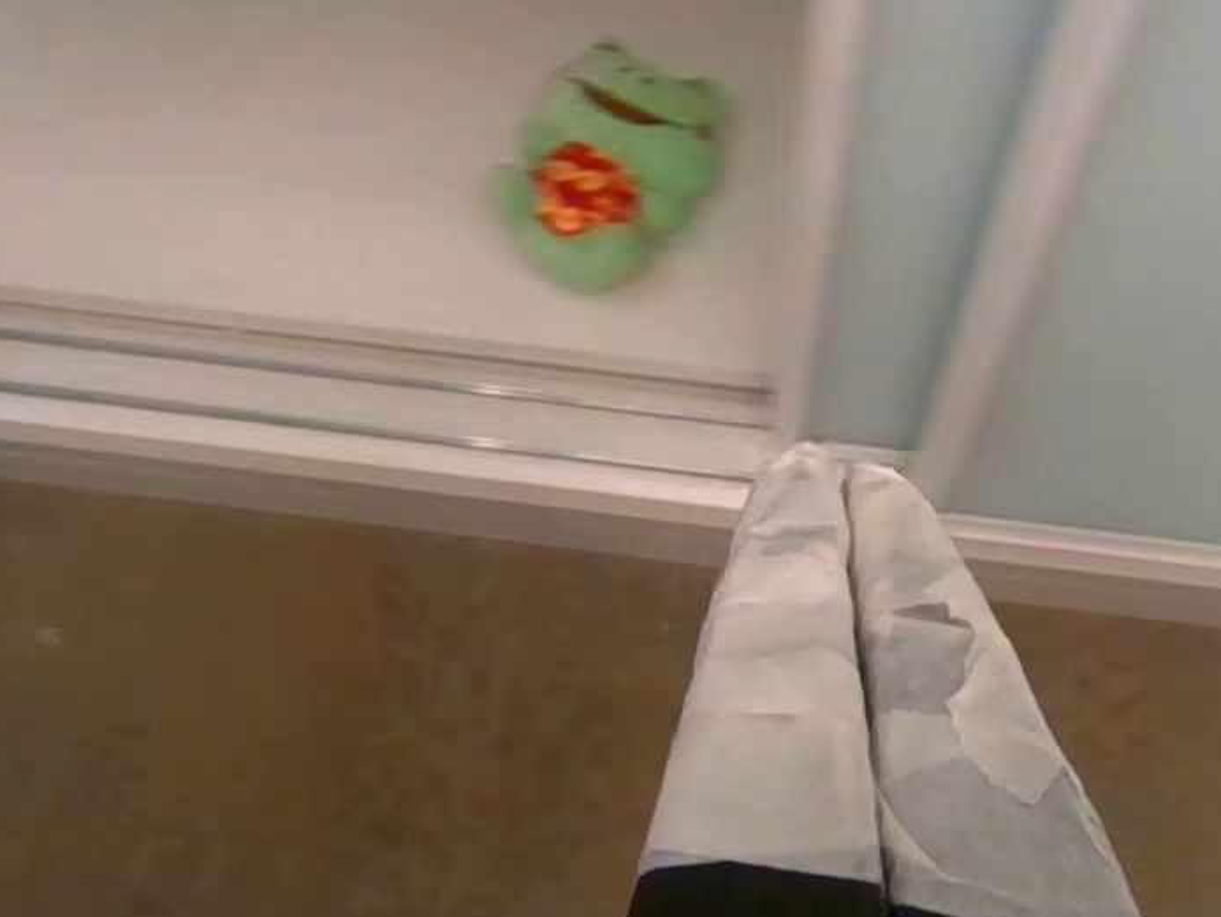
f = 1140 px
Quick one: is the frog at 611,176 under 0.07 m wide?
no
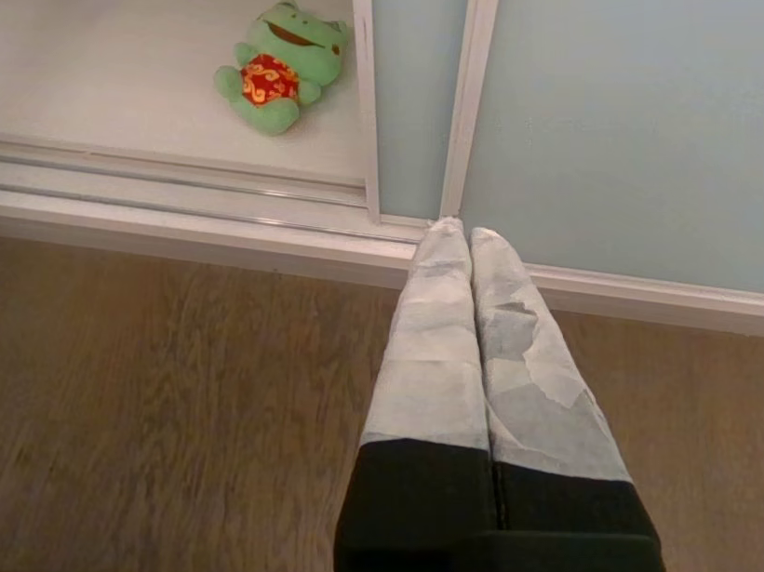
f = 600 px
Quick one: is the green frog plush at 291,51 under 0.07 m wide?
no
